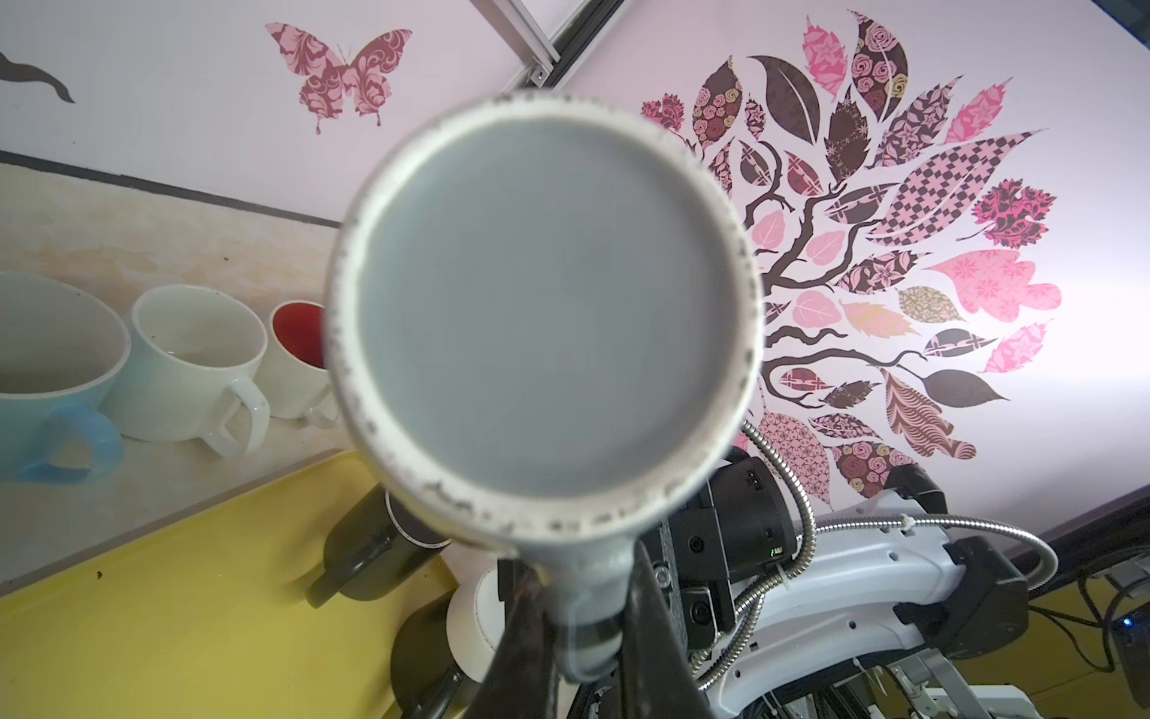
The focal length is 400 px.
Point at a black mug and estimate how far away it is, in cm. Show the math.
Pixel: (381, 543)
Edge pixels: (334, 527), (395, 587)
Size in the image = sqrt((395 - 334)**2 + (587 - 527)**2) = 86 px
True size ~ 7.2 cm
Depth = focal length * true size / size in the image = 400 * 7.2 / 86 = 33.5 cm
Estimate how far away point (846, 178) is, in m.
0.611
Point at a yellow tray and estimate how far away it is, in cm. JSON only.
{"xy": [177, 627], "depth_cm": 26.5}
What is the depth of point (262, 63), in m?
0.480
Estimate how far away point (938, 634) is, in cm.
29.9
